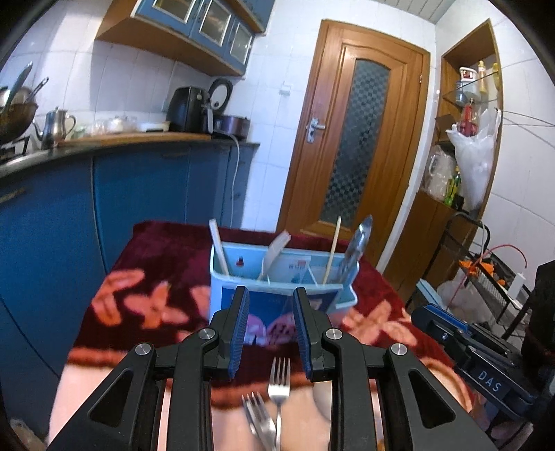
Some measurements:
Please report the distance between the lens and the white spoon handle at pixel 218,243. 9.4 inches.
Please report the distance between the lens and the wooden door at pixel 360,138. 50.5 inches.
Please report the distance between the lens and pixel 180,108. 37.2 inches.
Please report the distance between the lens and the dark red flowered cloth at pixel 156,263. 13.8 inches.
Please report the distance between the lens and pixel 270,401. 7.1 inches.
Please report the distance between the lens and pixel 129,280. 11.5 inches.
